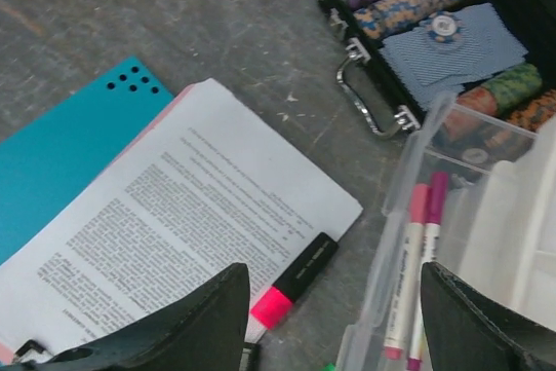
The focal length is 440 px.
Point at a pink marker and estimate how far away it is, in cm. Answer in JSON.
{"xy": [403, 301], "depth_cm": 29.1}
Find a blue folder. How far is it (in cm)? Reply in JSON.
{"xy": [26, 178], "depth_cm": 41.1}
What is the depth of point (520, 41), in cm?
52.5
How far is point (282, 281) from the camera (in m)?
0.416
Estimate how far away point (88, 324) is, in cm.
39.0
